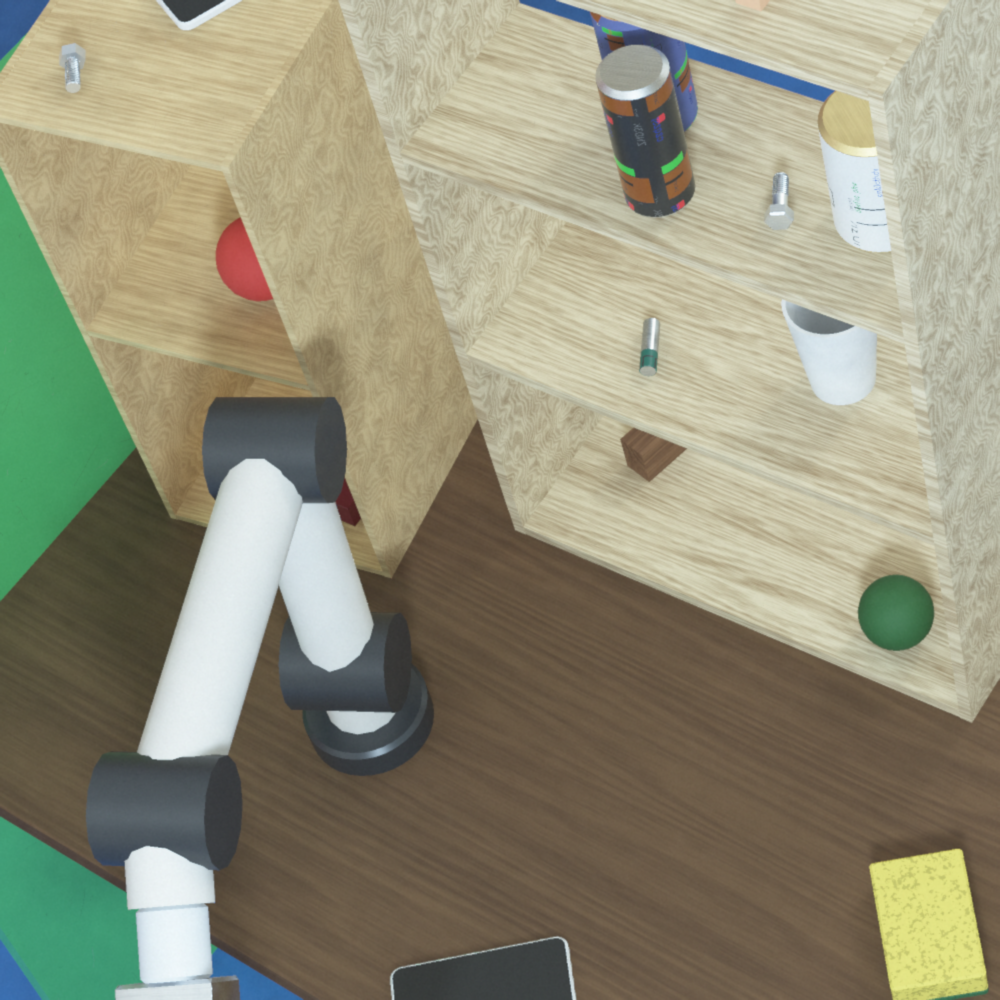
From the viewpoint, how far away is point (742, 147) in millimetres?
2274

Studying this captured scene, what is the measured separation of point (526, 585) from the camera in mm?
2706

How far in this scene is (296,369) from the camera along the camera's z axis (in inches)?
99.90

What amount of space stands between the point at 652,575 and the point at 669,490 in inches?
3.61

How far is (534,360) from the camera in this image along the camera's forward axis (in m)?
2.517

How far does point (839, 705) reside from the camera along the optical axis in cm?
256.9

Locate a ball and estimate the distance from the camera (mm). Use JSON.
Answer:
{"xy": [896, 612], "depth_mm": 2529}

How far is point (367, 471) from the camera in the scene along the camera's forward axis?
264.5 centimetres

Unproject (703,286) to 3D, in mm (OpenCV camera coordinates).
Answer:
(168, -176, 2528)

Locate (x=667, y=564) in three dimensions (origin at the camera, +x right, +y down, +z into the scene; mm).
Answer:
(146, 56, 2676)

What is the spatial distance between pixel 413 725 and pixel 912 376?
62.8 centimetres

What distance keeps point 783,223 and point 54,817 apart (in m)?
0.882

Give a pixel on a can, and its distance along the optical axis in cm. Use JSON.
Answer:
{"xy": [645, 130], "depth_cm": 217.0}

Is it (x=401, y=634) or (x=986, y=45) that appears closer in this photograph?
(x=986, y=45)

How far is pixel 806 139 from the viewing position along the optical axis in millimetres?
2266

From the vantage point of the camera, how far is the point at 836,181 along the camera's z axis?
7.029ft

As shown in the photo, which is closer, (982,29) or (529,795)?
(982,29)

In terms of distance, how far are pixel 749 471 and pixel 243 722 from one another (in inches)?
21.33

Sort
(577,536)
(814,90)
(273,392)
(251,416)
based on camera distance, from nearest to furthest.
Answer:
(251,416) < (577,536) < (273,392) < (814,90)
